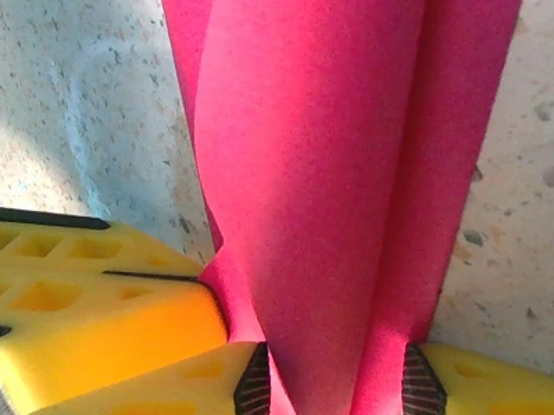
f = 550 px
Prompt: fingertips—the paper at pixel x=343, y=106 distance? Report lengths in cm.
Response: Approximately 4.7 cm

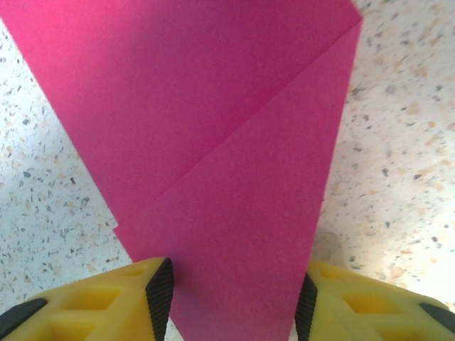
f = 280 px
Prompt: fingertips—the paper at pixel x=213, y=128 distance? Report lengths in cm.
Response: Approximately 4.8 cm

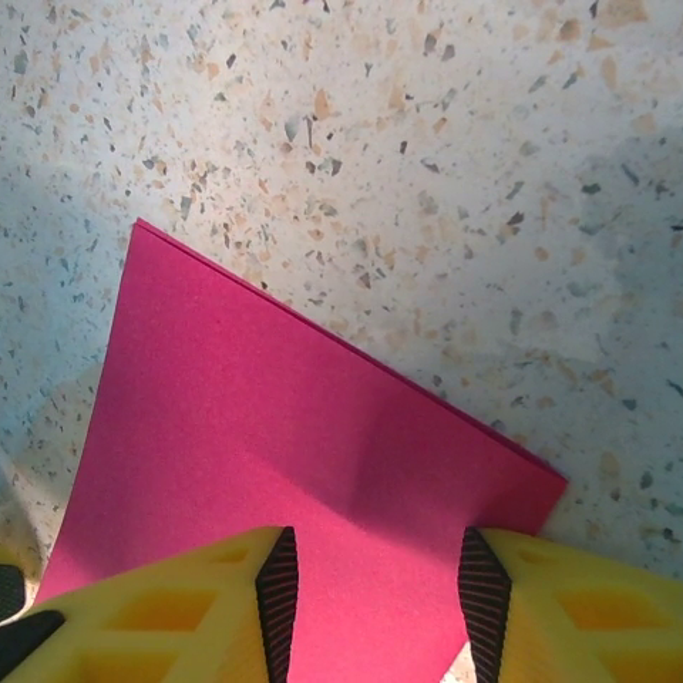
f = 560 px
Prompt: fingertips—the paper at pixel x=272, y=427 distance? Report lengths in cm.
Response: Approximately 3.2 cm

